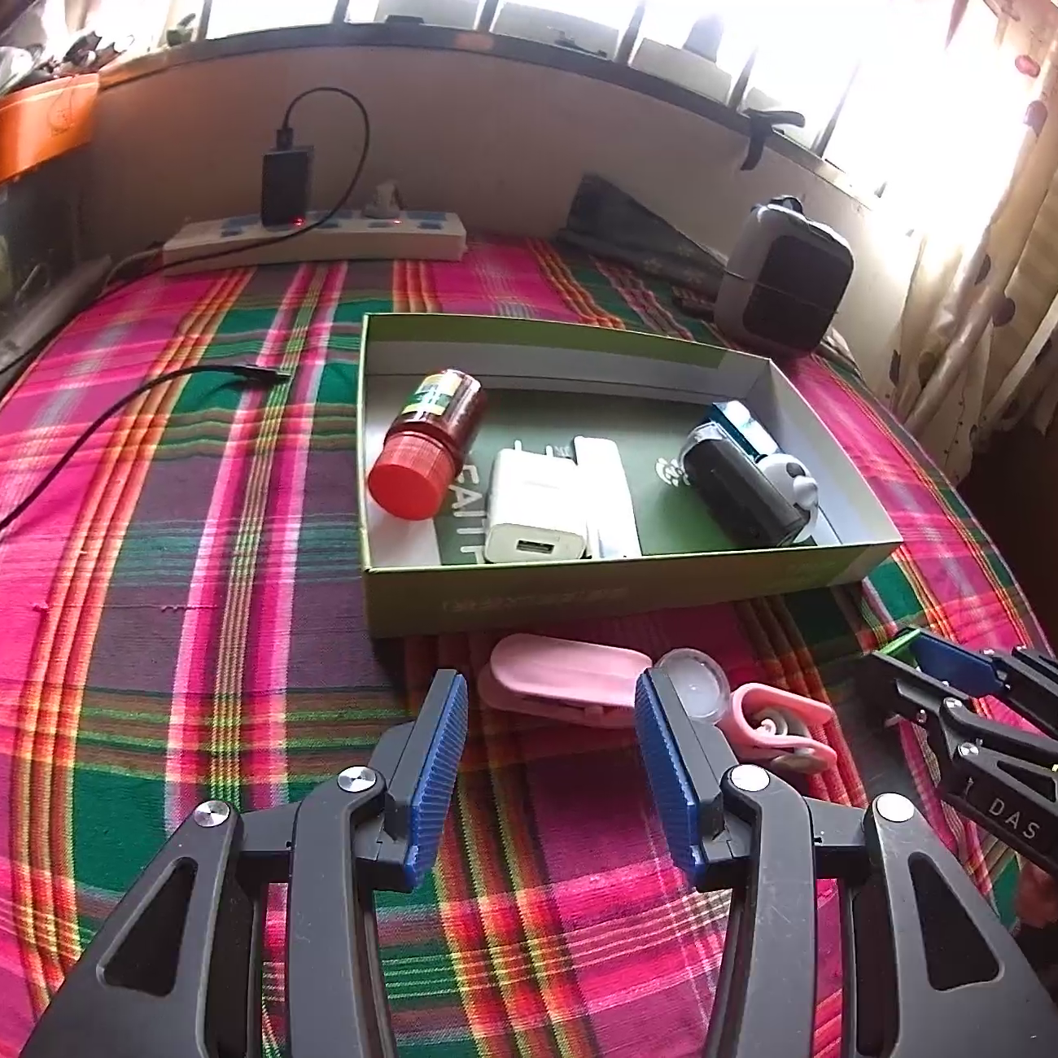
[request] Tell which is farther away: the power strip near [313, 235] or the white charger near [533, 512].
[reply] I think the power strip.
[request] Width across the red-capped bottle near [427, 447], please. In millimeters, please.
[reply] Somewhere near 28 millimeters.
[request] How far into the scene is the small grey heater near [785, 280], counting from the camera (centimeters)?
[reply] Close to 33.7 centimeters.
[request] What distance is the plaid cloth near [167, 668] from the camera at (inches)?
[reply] About 4.7 inches.
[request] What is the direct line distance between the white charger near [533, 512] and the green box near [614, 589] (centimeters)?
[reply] 3.7 centimeters
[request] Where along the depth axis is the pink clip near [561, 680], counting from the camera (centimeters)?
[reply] About 12.9 centimeters from the camera.
